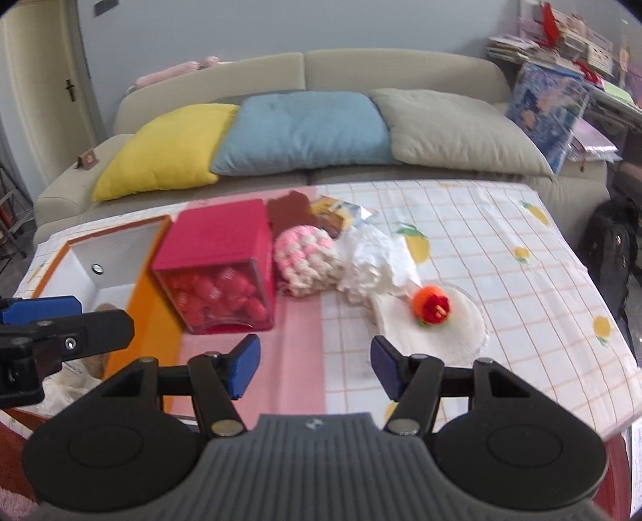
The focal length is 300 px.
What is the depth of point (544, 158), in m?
0.571
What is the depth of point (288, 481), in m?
0.041
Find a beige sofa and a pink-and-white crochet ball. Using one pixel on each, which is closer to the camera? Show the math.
Beige sofa: at (401, 68), depth ≈ 104.5 cm
Pink-and-white crochet ball: at (309, 257), depth ≈ 38.4 cm
Compare the depths: 38.4 < 104.5
Closer: pink-and-white crochet ball
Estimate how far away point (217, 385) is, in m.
0.077
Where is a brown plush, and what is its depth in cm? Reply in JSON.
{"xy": [291, 215], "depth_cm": 46.0}
